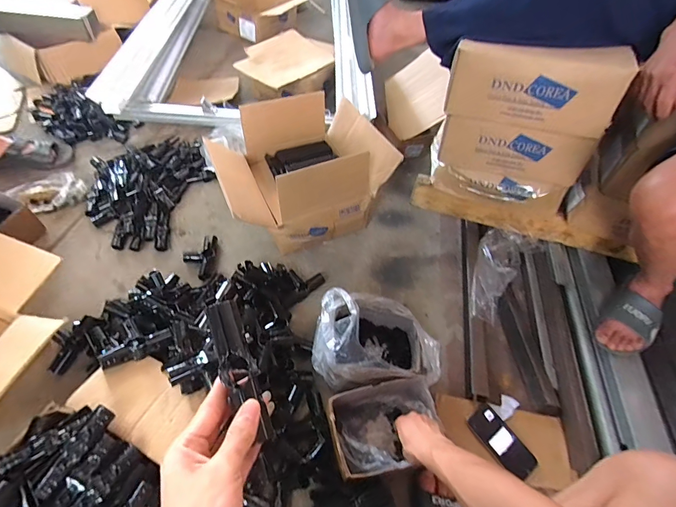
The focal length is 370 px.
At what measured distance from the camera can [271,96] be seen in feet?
4.913

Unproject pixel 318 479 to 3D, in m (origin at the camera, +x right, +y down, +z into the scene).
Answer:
(-0.038, 0.424, 0.700)

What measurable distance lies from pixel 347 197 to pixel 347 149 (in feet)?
0.725

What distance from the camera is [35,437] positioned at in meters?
0.585

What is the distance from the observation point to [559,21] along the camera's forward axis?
0.833 m

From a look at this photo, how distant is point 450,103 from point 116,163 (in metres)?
0.997

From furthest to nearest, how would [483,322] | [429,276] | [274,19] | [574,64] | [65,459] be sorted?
1. [274,19]
2. [429,276]
3. [483,322]
4. [574,64]
5. [65,459]

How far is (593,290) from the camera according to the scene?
98.4cm

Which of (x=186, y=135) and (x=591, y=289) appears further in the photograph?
(x=186, y=135)

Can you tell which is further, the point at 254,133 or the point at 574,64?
the point at 254,133

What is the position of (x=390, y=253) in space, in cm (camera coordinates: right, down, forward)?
(15.1, -0.2, 108.5)

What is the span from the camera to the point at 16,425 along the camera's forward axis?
0.729 meters

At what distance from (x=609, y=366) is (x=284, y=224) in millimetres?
821

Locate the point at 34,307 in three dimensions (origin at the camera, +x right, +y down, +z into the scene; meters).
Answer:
(-0.742, 0.131, 0.867)

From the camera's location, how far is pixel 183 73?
1.629 meters

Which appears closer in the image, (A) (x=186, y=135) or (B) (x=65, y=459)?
(B) (x=65, y=459)

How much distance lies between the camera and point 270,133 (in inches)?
43.87

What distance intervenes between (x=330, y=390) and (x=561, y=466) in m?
0.486

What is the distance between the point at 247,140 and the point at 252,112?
0.288ft

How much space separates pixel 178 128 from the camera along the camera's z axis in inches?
52.79

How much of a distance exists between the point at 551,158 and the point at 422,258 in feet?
1.328

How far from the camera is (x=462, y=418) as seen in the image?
2.676 ft

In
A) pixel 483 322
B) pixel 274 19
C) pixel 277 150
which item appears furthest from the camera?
pixel 274 19
